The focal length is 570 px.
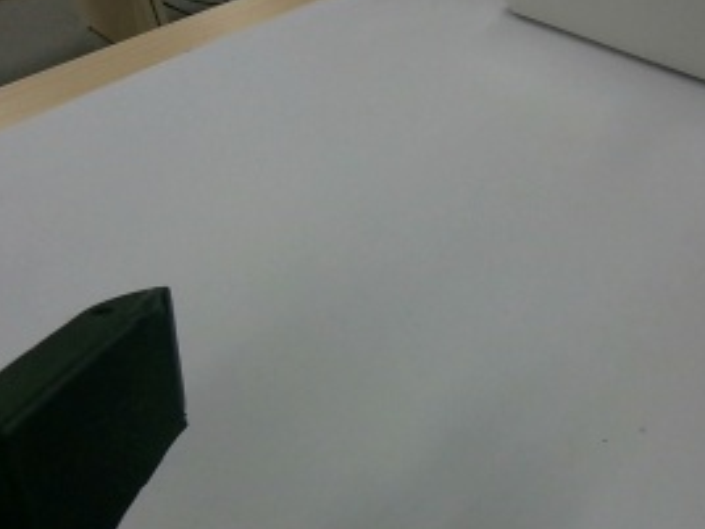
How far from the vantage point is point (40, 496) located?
64mm

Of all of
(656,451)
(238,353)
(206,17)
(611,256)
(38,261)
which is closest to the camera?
(656,451)

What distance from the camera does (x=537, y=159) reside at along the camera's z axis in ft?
0.961

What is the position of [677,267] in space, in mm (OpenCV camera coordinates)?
(141, 1, 234)

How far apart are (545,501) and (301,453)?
80 mm

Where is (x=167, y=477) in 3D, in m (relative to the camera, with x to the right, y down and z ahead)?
(-0.058, 0.068, 0.189)

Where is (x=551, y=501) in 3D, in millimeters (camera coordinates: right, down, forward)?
(62, 74, 172)

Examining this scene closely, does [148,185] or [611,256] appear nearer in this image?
[611,256]

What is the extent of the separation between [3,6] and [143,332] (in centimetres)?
259.5

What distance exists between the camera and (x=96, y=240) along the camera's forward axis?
10.64 inches

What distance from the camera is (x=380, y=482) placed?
18.1cm

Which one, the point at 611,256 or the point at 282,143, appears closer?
the point at 611,256

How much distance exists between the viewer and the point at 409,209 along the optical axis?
272mm

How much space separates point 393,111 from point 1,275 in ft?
0.689

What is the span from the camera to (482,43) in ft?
1.269

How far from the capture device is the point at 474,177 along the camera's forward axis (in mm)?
286

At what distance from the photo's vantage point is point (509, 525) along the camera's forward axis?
6.63 inches

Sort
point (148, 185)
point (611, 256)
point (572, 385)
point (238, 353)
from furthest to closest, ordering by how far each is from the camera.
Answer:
point (148, 185)
point (611, 256)
point (238, 353)
point (572, 385)

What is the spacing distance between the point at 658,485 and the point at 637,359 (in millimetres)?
49

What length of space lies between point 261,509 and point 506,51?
1.062 feet

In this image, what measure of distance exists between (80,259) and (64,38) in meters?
2.050

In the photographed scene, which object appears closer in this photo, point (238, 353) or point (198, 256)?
point (238, 353)

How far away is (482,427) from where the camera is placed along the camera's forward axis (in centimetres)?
19.1
